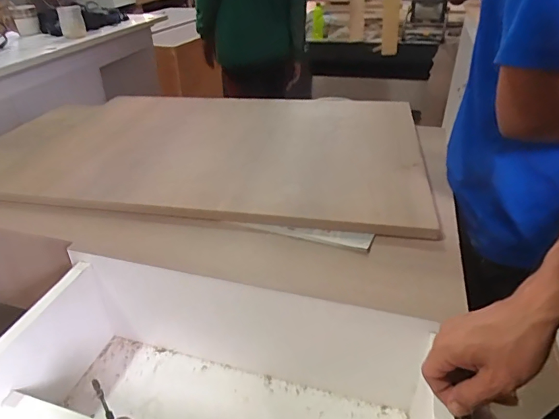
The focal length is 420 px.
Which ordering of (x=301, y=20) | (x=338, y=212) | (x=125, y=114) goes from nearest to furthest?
(x=338, y=212)
(x=125, y=114)
(x=301, y=20)

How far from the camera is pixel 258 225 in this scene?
0.664 metres

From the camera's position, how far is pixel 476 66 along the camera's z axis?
0.608m

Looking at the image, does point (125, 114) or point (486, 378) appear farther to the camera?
point (125, 114)

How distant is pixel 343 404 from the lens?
0.608 metres

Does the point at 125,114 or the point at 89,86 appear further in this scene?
the point at 89,86

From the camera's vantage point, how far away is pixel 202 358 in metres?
0.665

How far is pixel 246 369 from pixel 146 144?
1.693 ft

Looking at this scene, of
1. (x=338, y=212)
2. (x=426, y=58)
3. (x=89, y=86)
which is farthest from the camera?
(x=426, y=58)

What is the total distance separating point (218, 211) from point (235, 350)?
0.219 m

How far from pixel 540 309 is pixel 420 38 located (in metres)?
2.367

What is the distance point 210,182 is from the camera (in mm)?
769

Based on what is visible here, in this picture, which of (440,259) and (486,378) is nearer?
(486,378)

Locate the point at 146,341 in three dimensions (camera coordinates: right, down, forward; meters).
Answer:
(-0.225, 0.223, 0.693)

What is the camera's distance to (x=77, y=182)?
76.0 cm

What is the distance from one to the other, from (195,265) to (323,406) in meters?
0.270

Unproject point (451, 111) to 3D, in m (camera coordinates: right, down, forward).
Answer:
(0.875, -0.506, 2.235)

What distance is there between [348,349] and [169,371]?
0.284 m

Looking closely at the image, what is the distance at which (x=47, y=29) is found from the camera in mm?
1286

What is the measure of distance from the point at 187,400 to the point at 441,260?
0.411 metres

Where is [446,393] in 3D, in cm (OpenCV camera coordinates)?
(16.6, 18.4, 43.5)

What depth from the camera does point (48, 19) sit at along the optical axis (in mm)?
1252

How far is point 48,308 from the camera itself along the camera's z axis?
53.6 cm
